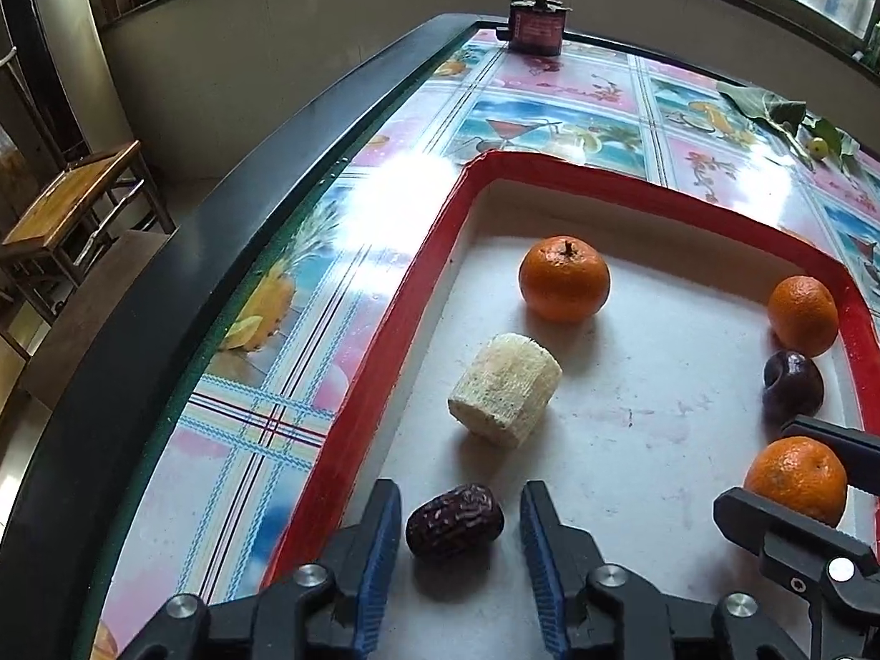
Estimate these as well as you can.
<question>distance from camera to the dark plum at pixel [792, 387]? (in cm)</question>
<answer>I'd estimate 13.0 centimeters.</answer>
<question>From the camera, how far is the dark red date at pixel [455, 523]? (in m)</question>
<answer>I'd estimate 0.113 meters.</answer>
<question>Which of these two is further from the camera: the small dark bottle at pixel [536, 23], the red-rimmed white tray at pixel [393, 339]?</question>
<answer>That would be the small dark bottle.</answer>
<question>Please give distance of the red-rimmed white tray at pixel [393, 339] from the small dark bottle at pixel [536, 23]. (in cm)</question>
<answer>Approximately 40.4 centimeters.</answer>
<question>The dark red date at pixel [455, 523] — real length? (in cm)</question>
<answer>2.8 centimeters or so.</answer>
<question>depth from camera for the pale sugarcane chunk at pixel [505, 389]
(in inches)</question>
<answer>4.9 inches from the camera.</answer>
